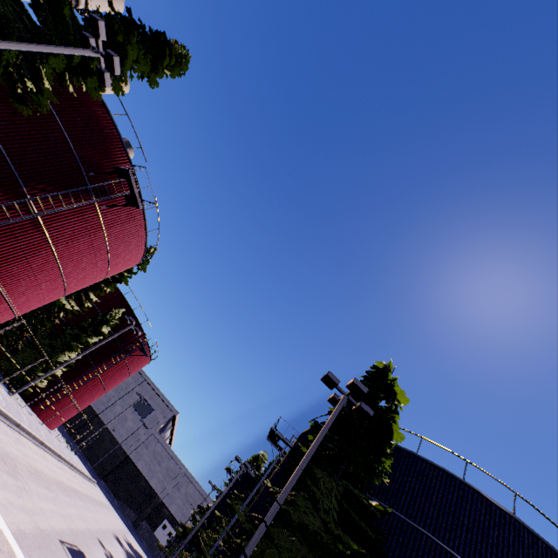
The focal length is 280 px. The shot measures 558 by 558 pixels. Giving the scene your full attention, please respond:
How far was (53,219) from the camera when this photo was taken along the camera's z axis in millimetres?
16453

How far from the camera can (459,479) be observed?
43.3 ft

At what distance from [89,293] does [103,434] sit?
40.7 metres

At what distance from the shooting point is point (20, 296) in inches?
698

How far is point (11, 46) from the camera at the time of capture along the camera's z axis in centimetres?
998

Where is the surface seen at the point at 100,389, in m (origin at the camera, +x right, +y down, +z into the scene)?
(-21.41, 13.24, 33.50)

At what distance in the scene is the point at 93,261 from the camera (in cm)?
2012

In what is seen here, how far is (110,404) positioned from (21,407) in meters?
38.7

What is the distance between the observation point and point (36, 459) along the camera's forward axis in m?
16.1

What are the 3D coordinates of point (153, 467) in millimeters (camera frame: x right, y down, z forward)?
(-23445, 35372, 52281)

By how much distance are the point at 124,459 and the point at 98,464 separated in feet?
13.8

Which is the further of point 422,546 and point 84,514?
point 84,514

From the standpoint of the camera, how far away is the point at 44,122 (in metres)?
15.4

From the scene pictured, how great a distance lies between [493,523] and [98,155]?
2789 centimetres

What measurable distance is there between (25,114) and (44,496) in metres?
18.0

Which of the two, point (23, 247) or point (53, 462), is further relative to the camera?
point (53, 462)

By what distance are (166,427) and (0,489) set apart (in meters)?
63.0

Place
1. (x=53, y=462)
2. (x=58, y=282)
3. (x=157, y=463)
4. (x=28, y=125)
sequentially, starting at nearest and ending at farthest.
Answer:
(x=28, y=125)
(x=58, y=282)
(x=53, y=462)
(x=157, y=463)

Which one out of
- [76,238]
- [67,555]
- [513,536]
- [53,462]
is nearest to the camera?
[67,555]

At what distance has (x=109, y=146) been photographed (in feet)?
58.3

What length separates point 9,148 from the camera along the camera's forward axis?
14.4m

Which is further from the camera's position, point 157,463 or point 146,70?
point 157,463

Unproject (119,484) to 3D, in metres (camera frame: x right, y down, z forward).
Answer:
(-29.98, 38.48, 52.28)
